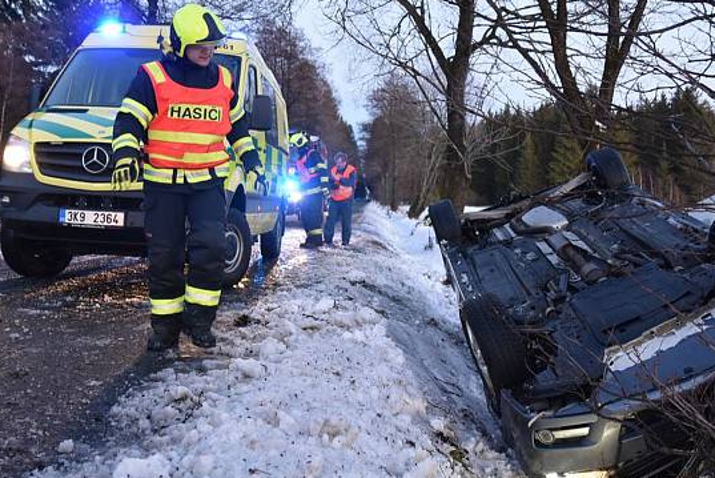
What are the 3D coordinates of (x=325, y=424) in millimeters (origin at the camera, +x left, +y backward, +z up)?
(136, -2808, -806)

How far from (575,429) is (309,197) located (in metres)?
8.30

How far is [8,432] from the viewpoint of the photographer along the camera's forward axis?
2.67 metres

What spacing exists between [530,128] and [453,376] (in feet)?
10.2

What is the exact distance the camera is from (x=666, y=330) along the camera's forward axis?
113 inches

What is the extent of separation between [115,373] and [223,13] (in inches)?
576

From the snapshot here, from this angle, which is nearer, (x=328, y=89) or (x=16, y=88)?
(x=16, y=88)

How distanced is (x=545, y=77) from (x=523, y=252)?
109 inches

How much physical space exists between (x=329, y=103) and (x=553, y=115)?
145 feet

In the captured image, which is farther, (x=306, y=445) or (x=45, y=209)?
(x=45, y=209)

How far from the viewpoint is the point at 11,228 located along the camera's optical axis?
501 cm

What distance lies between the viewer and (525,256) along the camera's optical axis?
4.49 metres

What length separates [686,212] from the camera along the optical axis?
2.15 m

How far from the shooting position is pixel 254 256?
874 centimetres

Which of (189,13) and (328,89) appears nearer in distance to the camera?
(189,13)

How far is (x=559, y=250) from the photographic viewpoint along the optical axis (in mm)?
4184

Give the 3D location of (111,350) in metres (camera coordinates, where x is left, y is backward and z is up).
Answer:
(1.43, -3.78, -0.65)

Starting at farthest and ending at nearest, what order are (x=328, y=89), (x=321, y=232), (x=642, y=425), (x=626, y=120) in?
(x=328, y=89) → (x=321, y=232) → (x=642, y=425) → (x=626, y=120)

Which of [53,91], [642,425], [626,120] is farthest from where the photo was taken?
[53,91]

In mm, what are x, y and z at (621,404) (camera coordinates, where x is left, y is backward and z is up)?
(-1108, -2625, -690)

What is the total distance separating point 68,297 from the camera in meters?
5.10

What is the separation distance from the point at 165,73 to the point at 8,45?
2013 cm

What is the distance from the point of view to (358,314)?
484cm
